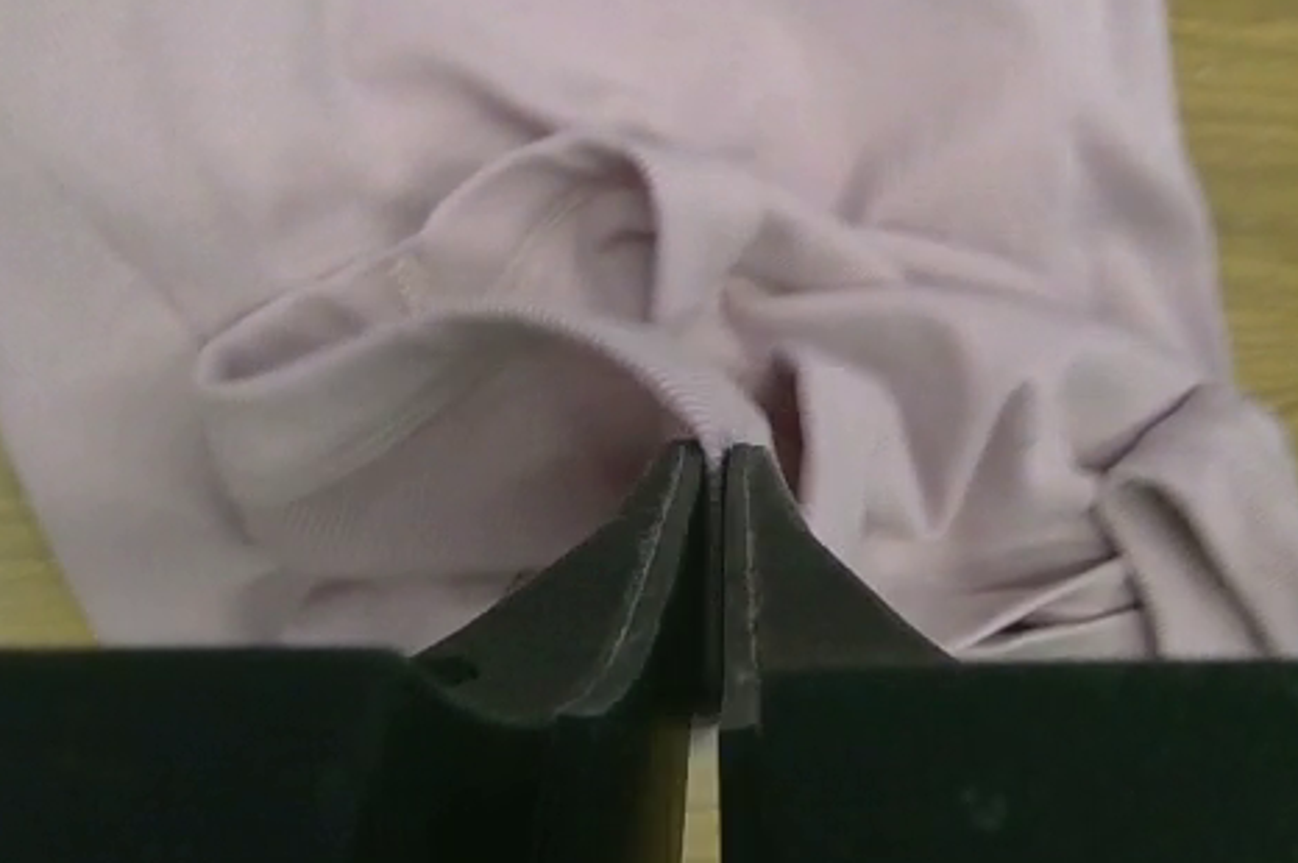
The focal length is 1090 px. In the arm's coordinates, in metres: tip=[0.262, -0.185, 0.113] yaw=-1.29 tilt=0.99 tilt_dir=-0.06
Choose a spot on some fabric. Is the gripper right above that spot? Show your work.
Fabric: at (505, 73)
Spot straight below the gripper: (578, 446)
Gap right in the image ~ -0.007 m
Gap up in the image ~ 0.076 m
Image right, in the arm's axes = (cos(yaw), sin(yaw)) = (cos(-1.29), sin(-1.29)) = (0.277, -0.961)
Image up, in the arm's axes = (-sin(yaw), cos(yaw)) = (0.961, 0.277)
Move = gap right * image right + gap up * image up = -0.007 * (0.277, -0.961) + 0.076 * (0.961, 0.277) = (0.071, 0.028) m
Target = tip + move = (0.262, -0.185) + (0.071, 0.028) = (0.333, -0.157) m
Length of the move = sqrt(0.071**2 + 0.028**2) = 0.076 m
Lined up (within 0.02 m)? 0.076 >= 0.02, so no
